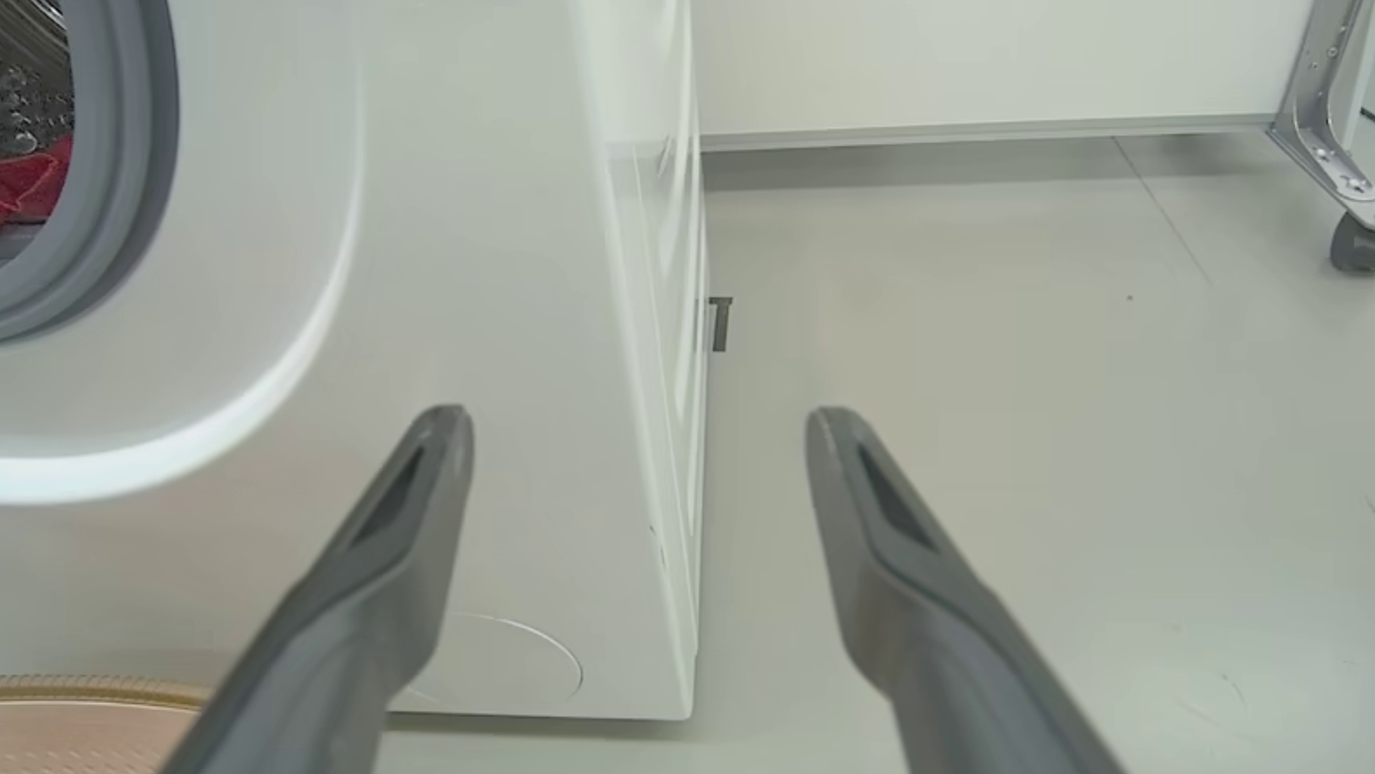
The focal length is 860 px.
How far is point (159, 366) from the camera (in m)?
0.338
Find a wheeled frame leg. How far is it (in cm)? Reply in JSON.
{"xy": [1304, 131], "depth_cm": 78.0}
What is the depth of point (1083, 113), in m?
0.822
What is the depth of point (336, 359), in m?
0.301
